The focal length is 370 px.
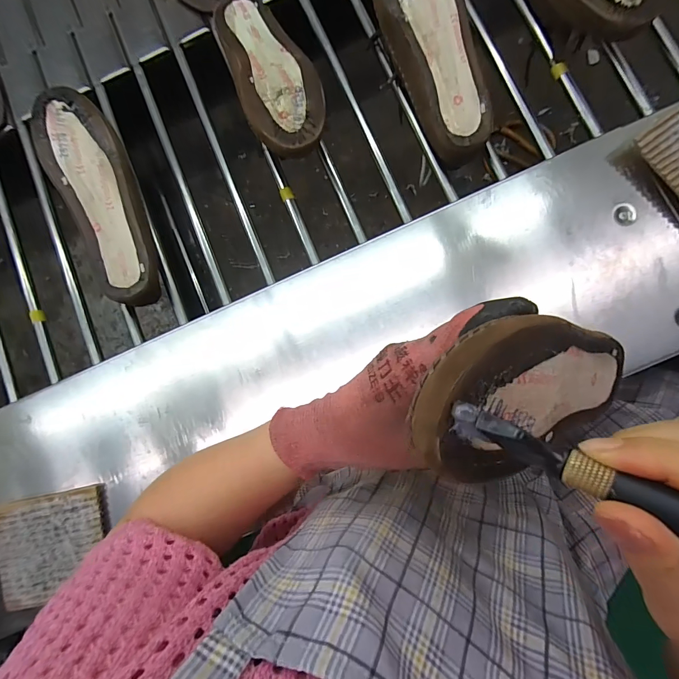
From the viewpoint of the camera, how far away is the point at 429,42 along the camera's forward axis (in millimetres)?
429

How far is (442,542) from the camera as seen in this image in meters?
0.259

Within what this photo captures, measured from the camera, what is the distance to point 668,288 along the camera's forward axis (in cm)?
38.7

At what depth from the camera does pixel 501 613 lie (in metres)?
0.228

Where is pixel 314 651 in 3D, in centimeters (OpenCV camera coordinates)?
(-1.2, 14.3, 17.1)

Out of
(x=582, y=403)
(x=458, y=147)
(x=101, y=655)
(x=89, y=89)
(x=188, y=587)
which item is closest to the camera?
(x=101, y=655)

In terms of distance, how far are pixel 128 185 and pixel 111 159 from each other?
32 millimetres

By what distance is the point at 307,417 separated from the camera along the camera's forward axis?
253mm

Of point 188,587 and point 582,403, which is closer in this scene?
point 188,587

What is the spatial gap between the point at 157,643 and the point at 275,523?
0.705 ft

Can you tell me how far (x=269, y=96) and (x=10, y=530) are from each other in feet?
1.870

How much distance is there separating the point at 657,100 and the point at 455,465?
2.614 feet

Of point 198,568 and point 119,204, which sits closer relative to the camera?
point 198,568

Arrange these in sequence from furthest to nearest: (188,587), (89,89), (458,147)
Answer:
1. (89,89)
2. (458,147)
3. (188,587)

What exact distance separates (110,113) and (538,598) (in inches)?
28.90

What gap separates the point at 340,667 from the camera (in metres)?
0.164

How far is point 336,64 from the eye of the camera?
0.503m

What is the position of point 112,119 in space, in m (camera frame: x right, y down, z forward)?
(-0.325, -0.316, 0.534)

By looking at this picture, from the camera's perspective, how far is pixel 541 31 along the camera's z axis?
0.477m

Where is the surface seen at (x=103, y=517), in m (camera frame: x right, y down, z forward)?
(-0.265, 0.200, 0.419)

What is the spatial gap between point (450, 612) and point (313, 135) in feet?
1.458

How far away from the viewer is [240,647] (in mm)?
175
